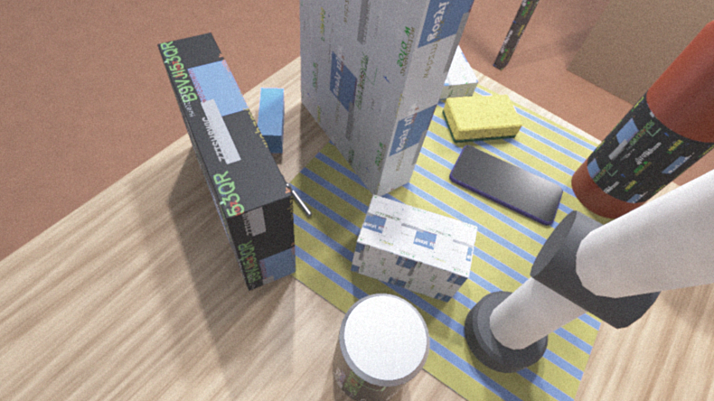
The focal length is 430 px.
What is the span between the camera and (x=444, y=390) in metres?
0.437

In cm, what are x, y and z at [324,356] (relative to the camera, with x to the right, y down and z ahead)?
(-3.3, 16.0, 44.2)

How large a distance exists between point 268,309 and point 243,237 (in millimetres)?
127

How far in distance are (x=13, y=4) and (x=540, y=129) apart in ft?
7.562

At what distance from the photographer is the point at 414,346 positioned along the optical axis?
34.6 cm

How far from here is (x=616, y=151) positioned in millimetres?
506

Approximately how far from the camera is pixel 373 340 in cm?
34.5

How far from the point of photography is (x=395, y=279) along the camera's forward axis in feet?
1.562

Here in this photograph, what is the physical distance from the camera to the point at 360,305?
1.177ft

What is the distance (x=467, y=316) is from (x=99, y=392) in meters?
0.373

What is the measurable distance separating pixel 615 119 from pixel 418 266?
1.800 meters

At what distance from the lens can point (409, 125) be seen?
1.477 ft

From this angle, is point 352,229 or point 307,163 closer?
point 352,229

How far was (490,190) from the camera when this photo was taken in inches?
22.22

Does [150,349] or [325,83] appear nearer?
[150,349]

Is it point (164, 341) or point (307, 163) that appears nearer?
point (164, 341)

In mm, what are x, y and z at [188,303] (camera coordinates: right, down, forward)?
(-180, 109, 456)
